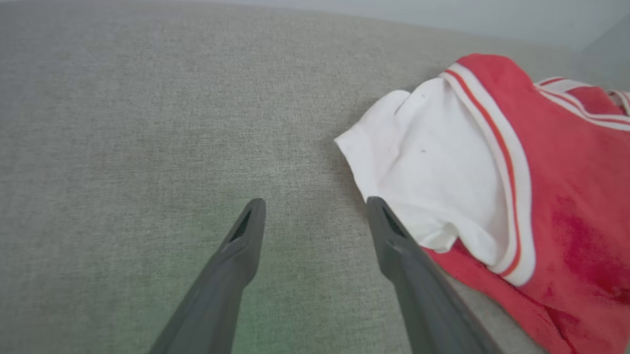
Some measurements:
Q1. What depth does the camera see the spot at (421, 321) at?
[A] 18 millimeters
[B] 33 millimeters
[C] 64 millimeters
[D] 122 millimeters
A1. C

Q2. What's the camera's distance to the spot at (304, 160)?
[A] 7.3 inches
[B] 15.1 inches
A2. A

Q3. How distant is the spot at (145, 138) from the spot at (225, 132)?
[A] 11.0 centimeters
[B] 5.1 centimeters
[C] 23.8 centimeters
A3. B

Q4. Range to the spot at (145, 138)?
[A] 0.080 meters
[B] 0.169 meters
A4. B

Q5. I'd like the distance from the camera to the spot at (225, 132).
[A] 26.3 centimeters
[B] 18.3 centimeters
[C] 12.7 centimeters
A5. B

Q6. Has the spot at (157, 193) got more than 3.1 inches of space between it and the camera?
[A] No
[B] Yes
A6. B

